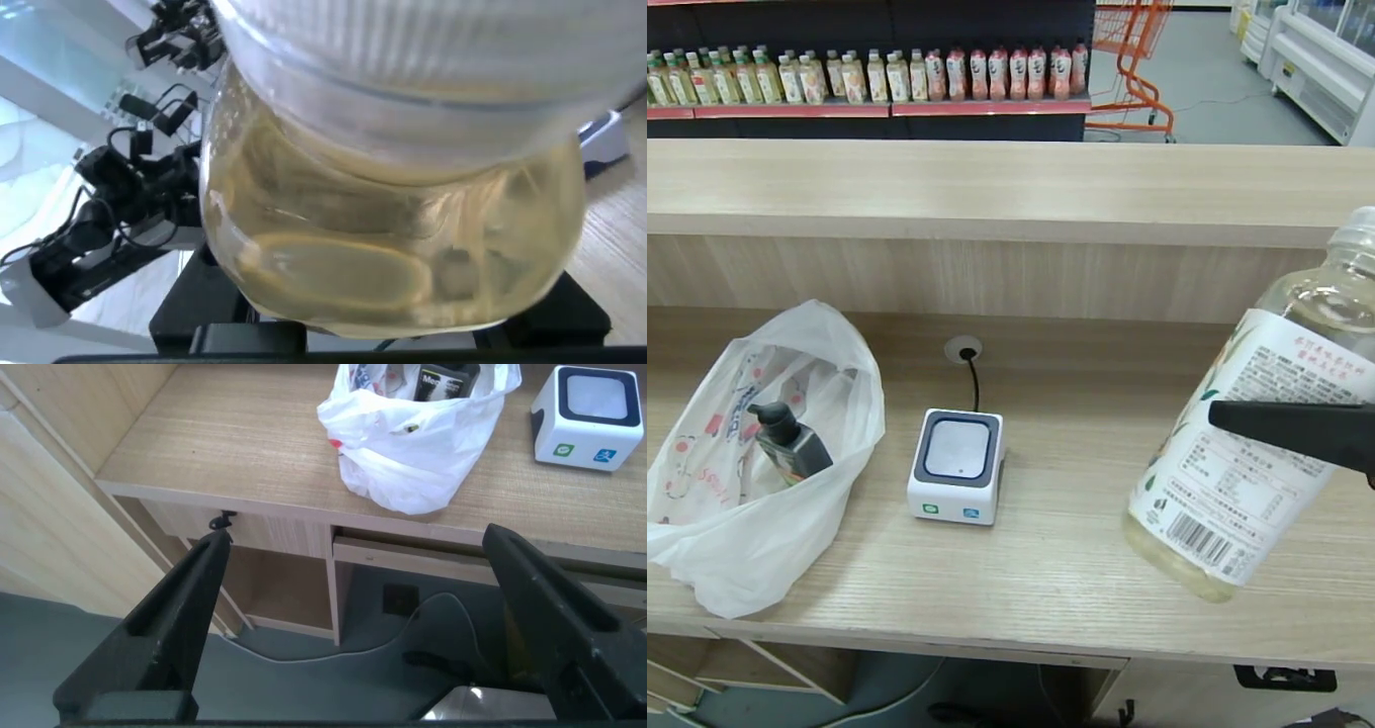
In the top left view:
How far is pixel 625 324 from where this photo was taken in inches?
11.57

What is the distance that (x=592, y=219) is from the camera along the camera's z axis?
0.354 meters

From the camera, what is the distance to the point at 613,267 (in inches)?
12.66

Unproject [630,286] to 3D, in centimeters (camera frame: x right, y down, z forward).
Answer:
(28.7, 9.8, 30.7)

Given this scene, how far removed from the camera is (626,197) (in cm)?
34.9

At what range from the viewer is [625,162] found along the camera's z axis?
0.369 m

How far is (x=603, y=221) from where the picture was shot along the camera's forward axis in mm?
348

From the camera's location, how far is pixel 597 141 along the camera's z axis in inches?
14.21

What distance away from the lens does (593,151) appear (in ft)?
1.198

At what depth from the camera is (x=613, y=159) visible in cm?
37.4
